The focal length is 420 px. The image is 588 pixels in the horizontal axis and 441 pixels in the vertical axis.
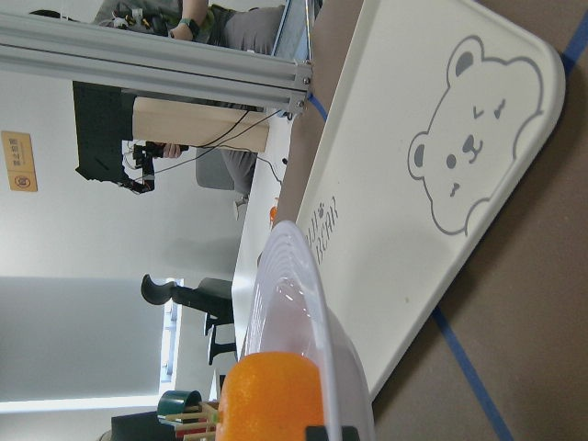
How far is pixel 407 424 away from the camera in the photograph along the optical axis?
319mm

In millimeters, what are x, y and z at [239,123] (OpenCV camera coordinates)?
(-167, -291, 1292)

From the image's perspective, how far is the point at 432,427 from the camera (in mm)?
289

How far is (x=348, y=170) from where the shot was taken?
1.458ft

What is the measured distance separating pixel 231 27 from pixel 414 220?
1.400 m

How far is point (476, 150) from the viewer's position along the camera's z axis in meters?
0.260

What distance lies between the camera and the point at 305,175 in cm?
58.5

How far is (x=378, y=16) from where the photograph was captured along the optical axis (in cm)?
39.9

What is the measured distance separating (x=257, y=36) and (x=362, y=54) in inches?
40.56

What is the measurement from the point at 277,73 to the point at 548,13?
39.2 cm

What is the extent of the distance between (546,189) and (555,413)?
0.356 feet

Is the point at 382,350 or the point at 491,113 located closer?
the point at 491,113

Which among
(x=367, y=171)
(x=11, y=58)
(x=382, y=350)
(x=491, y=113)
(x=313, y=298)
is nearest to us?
(x=313, y=298)

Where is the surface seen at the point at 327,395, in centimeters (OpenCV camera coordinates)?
(1.1, 5.7, 13.8)

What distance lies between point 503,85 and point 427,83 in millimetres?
80

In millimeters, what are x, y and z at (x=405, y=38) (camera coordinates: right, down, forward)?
(92, -150, 351)

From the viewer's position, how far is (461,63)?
10.99 inches

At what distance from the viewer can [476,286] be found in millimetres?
257

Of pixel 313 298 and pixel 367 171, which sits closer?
pixel 313 298

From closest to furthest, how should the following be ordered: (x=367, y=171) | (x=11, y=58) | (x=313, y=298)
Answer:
(x=313, y=298)
(x=367, y=171)
(x=11, y=58)

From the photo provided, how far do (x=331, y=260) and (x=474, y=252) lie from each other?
0.743ft

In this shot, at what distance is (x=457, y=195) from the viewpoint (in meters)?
0.274

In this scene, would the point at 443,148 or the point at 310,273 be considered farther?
the point at 443,148
